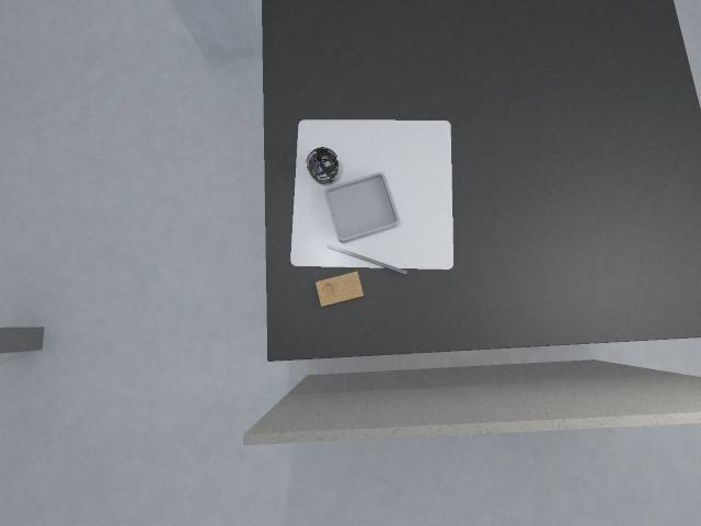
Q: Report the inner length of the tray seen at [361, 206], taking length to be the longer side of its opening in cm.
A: 15 centimetres
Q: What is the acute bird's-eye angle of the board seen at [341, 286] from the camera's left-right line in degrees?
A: 14 degrees
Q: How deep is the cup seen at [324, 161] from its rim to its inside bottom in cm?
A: 6 centimetres
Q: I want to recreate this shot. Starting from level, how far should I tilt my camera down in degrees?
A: 80 degrees
